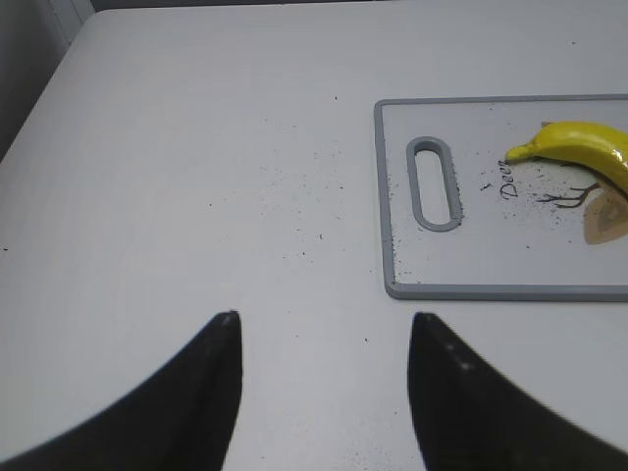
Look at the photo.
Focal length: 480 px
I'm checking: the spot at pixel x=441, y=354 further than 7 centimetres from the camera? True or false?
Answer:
true
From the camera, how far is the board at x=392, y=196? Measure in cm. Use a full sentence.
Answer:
The board at x=392, y=196 lies at roughly 42.3 centimetres from the camera.
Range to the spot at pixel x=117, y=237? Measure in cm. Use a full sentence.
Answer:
The spot at pixel x=117, y=237 has a depth from the camera of 41.5 centimetres.
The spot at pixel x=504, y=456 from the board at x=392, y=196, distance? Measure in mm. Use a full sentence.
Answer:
A string stretched from the spot at pixel x=504, y=456 to the board at x=392, y=196 would measure 365 millimetres.
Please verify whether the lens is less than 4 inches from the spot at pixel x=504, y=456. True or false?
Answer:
true
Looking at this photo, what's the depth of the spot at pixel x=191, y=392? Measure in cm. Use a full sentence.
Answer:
The range from the camera to the spot at pixel x=191, y=392 is 8.1 centimetres.
